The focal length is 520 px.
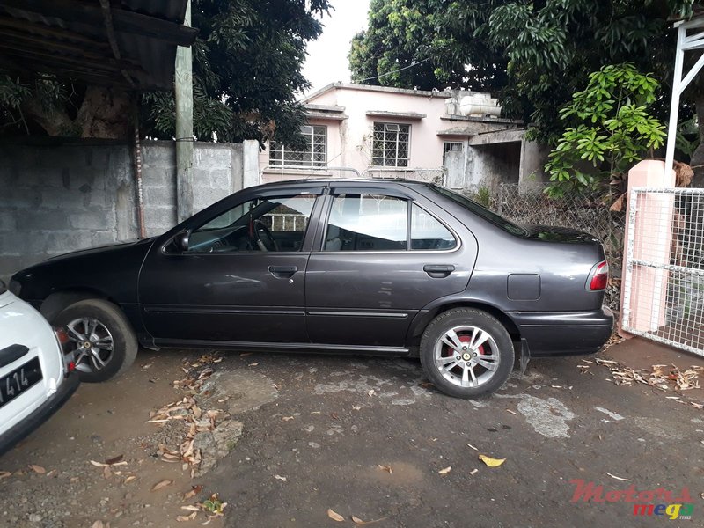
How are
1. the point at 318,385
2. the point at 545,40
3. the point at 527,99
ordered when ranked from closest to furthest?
the point at 318,385
the point at 545,40
the point at 527,99

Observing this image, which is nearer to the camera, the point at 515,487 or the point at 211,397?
the point at 515,487

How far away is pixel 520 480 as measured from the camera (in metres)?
2.87

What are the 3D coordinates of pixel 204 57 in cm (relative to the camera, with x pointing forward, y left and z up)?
(788, 225, 314)

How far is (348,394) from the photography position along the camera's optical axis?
3887 mm

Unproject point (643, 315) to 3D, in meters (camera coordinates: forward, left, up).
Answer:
(5.02, -2.84, -0.50)

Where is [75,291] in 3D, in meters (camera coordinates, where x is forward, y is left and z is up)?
(4.21, 2.25, -0.23)

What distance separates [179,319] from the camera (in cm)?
405

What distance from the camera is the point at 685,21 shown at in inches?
197

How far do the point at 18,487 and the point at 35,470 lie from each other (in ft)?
0.54

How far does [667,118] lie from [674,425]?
569 centimetres

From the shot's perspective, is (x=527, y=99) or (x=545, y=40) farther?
(x=527, y=99)

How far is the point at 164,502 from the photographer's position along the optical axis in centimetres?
266

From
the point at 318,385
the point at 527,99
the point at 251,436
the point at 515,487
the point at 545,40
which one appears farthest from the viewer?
the point at 527,99

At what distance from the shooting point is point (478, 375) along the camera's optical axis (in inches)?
151

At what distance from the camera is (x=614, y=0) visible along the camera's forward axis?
6074 millimetres

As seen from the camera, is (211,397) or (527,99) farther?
(527,99)

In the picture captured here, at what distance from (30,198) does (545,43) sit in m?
6.73

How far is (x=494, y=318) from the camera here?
145 inches

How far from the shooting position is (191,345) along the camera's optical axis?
162 inches

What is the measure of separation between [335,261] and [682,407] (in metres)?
2.75

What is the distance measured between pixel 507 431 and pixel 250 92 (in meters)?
7.69

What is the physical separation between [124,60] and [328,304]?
3.20 m
